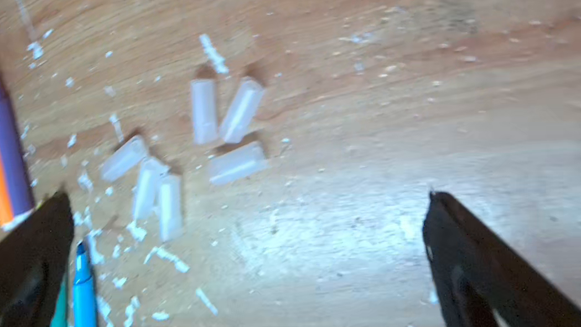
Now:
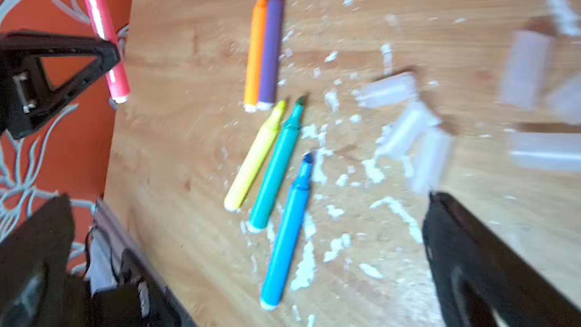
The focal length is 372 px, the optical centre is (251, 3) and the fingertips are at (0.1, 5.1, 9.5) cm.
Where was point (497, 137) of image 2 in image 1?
[205, 165]
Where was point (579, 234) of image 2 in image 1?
[264, 212]
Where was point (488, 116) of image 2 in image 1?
[196, 150]
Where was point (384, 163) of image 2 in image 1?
[143, 220]
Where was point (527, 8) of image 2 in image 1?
[194, 58]
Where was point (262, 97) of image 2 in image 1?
[16, 209]
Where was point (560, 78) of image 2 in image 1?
[225, 106]
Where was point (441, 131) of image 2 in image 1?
[171, 175]
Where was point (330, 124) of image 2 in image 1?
[91, 205]
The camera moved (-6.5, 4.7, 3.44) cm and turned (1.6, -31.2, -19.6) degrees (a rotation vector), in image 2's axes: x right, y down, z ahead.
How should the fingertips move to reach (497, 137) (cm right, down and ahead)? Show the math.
Same point in image 1: (205, 165)
Lens distortion: small
Corrected for the turn = (205, 165) rotated by (-1.6, 31.2, 19.6) degrees = (354, 195)
Parallax in x = 354 - 497 = -143 px
Pixels from centre = 354 - 251 = 103 px
Depth = (focal length * move right - pixels from centre * move ahead) / parallax = (372 * (-6.5) - 103 * 3.44) / (-143) = (-2418 - 354.32) / (-143) = -2772.32 / (-143) = 19.4 cm
Right of the camera ~ 12.9 cm
Down from the camera ~ 6.5 cm
Offset = (right, down, depth) - fingertips = (12.9, 6.5, 19.4) - (0.1, 5.1, 9.5) = (12.8, 1.4, 9.9) cm
Between the fingers? no
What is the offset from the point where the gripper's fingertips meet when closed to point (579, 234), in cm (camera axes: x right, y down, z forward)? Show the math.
Same point in image 1: (264, 212)
Lens distortion: small
Corrected for the turn = (264, 212) rotated by (-1.6, 31.2, 19.6) degrees = (399, 282)
Parallax in x = 399 - 579 = -180 px
Pixels from centre = 399 - 251 = 148 px
Depth = (focal length * move right - pixels from centre * move ahead) / parallax = (372 * (-6.5) - 148 * 3.44) / (-180) = (-2418 - 509.12) / (-180) = -2927.12 / (-180) = 16.3 cm
Right of the camera ~ 14.4 cm
Down from the camera ~ 9.4 cm
Offset = (right, down, depth) - fingertips = (14.4, 9.4, 16.3) - (0.1, 5.1, 9.5) = (14.3, 4.3, 6.8) cm
Between the fingers? no
